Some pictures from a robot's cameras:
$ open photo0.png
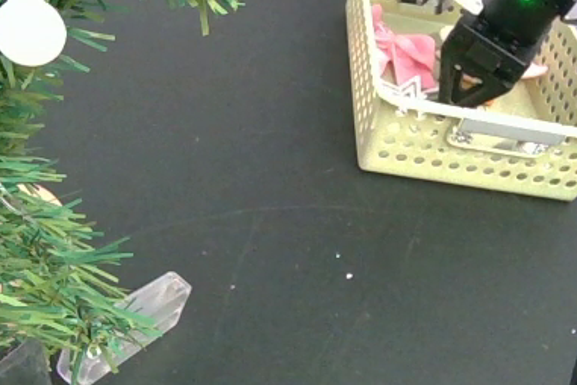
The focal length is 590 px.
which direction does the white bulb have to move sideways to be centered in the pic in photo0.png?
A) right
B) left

A) right

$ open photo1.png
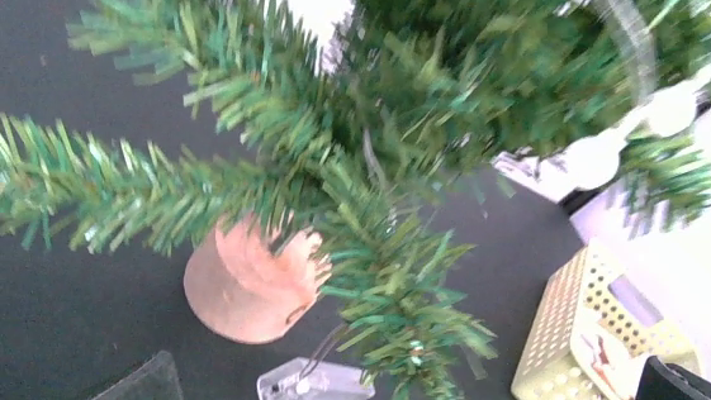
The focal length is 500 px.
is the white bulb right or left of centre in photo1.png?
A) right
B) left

A) right

